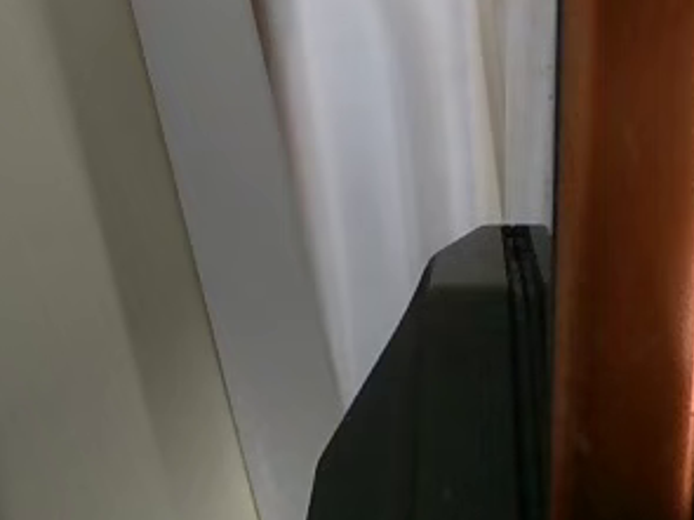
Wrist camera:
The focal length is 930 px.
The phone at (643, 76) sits 5.4 centimeters from the camera.
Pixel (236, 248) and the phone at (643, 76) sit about 13.3 centimeters from each other.
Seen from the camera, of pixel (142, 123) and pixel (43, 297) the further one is pixel (142, 123).
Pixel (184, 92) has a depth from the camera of 17.4 centimeters.
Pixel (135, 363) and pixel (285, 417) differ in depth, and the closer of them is pixel (135, 363).
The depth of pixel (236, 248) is 18.1 centimeters.
